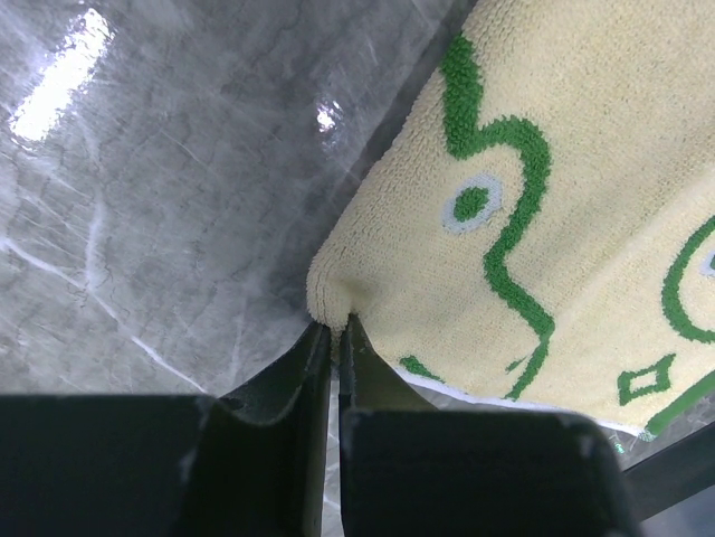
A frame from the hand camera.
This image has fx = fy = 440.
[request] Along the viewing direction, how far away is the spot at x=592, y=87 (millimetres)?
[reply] Roughly 113 mm.
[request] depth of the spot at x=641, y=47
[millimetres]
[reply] Roughly 110 mm.
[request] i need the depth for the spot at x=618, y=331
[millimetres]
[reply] Roughly 185 mm.
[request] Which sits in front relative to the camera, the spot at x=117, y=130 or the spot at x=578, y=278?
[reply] The spot at x=117, y=130.
